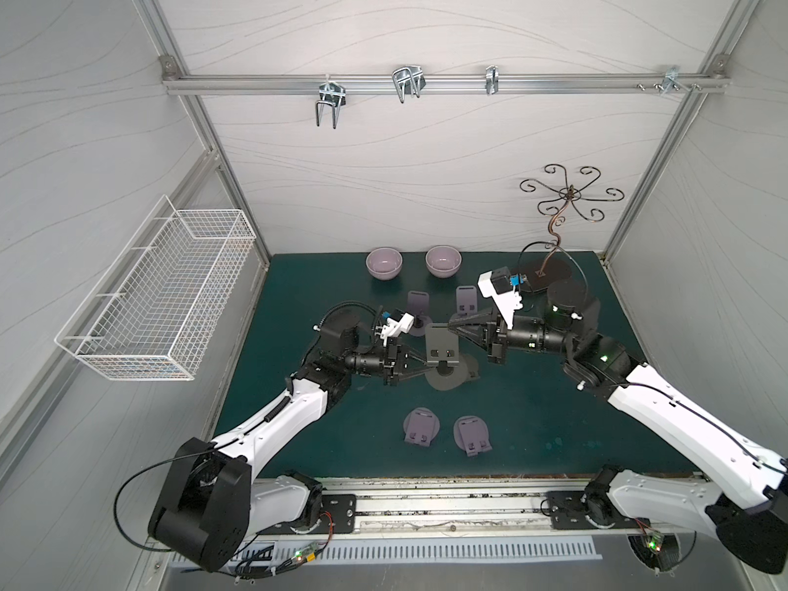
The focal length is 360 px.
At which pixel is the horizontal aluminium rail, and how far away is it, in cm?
(171, 83), 78.2 cm
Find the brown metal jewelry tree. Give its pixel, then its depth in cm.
(544, 273), 116.6 cm
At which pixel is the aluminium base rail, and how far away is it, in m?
(390, 509), 0.764 m
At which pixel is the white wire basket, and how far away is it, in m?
(158, 307), 0.704 m
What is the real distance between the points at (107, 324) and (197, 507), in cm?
37.5
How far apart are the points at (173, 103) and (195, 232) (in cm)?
30.1
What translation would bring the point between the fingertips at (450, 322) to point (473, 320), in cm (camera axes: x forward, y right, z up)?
-3.3, 3.6, 0.6
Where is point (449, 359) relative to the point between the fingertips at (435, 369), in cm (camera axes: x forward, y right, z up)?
-5.3, 2.4, 3.0
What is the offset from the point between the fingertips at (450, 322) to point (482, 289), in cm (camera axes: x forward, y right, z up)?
-7.4, 4.4, 5.8
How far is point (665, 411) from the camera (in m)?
0.459
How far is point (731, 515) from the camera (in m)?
0.447
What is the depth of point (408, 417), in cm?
88.2
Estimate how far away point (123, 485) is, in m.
0.405
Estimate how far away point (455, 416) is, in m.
0.886
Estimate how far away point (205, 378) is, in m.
0.924
